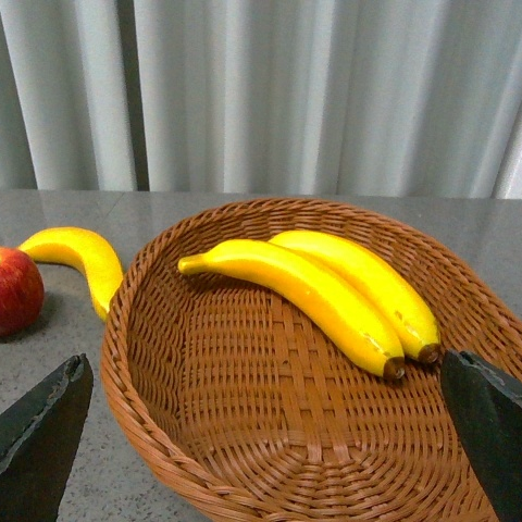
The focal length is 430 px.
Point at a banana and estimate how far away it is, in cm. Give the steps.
Pixel: (332, 303)
Edges: (212, 248), (402, 348)
Size in pixels = sqrt((402 - 212)^2 + (348 - 248)^2) = 215 px
Real size: about 16.9 cm
Depth = focal length * real size / size in pixels = 430 * 16.9 / 215 = 33.8 cm
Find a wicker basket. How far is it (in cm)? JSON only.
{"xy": [243, 408], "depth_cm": 27.6}
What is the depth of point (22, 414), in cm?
7.6
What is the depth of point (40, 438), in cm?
7.7
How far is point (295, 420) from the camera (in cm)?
26.9
